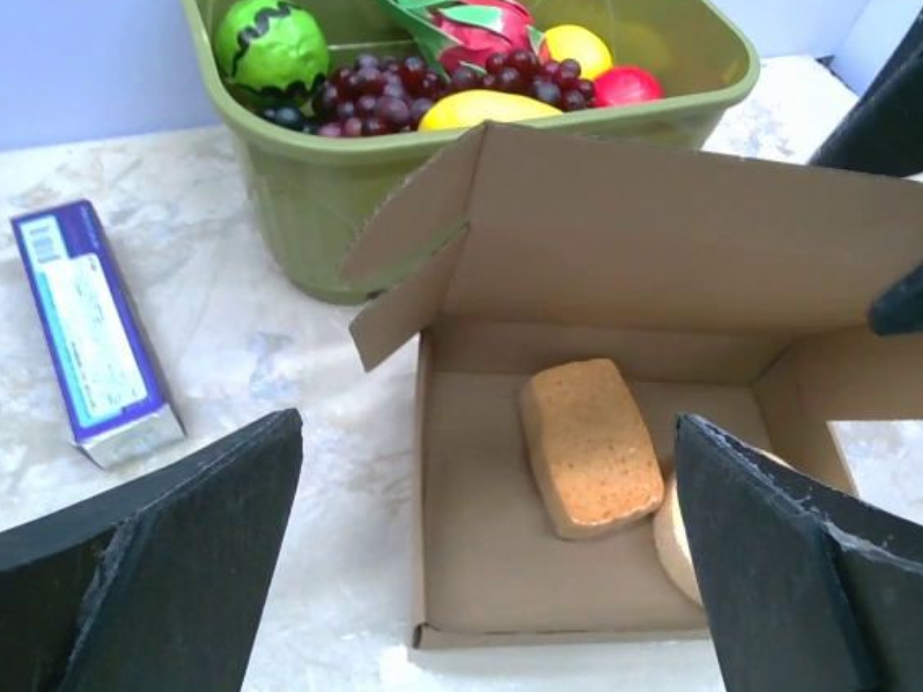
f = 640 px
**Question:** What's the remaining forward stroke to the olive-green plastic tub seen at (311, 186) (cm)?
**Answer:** 21.5 centimeters

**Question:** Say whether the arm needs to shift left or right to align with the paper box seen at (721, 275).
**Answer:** Right

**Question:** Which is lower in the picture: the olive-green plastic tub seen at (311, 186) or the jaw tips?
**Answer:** The jaw tips

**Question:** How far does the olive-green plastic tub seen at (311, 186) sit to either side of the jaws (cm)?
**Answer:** 10.8 centimeters to the left

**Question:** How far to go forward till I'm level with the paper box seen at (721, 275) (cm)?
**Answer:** 12.1 centimeters

